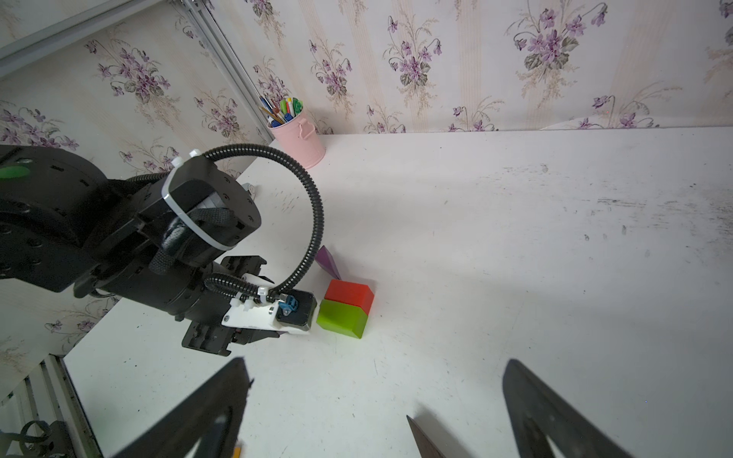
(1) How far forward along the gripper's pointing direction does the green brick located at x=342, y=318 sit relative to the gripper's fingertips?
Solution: To be level with the green brick located at x=342, y=318, the gripper must still advance 7.1 inches.
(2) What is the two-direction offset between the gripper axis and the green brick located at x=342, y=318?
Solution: The alignment correction needed for the green brick located at x=342, y=318 in the gripper's own frame is 1.4 inches left and 6.1 inches down.
